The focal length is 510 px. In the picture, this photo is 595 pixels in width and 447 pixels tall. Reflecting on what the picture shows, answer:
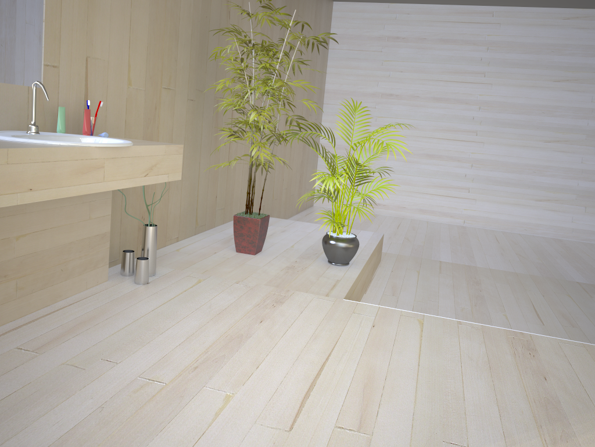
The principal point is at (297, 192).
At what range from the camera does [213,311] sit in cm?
249

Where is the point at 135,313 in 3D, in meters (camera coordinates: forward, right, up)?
(2.37, -0.75, -0.56)

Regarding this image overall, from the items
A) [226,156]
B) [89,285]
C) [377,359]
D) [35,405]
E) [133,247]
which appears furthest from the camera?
[226,156]

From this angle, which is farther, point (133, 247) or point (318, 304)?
point (133, 247)

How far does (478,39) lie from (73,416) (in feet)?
22.6

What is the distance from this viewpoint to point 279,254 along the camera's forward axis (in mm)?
3697

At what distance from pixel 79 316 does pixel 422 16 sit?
20.9 ft

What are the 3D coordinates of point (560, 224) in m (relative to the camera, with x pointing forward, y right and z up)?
(6.97, 3.56, -0.44)

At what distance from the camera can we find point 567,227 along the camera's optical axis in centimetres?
695

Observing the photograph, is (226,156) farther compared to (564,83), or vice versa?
(564,83)

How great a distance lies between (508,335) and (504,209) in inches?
196

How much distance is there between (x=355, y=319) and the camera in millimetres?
2549

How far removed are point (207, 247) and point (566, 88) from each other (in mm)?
5507

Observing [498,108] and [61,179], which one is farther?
[498,108]

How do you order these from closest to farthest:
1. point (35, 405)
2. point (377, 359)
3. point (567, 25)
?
point (35, 405)
point (377, 359)
point (567, 25)

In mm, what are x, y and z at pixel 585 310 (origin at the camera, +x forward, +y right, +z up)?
(3921, 2195, -897)

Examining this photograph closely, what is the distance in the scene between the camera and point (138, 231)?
3.25 m

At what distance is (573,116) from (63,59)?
6467mm

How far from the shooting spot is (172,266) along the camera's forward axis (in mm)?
3156

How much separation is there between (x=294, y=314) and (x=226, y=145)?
2217 millimetres

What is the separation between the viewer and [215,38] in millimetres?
3958

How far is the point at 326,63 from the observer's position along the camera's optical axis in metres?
7.57

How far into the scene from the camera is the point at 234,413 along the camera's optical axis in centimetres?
164
